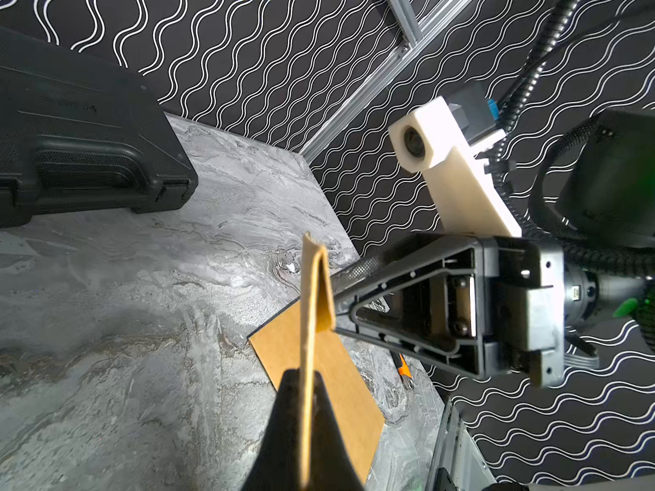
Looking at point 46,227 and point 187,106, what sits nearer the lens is point 46,227.
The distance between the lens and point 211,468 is 25.9 centimetres.
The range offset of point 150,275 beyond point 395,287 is 13.8 centimetres.
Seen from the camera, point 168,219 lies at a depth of 34.8 centimetres.
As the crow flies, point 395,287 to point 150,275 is 27.5 centimetres.
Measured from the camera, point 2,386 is 18.0 centimetres away.
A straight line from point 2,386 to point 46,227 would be 13.1 centimetres long.
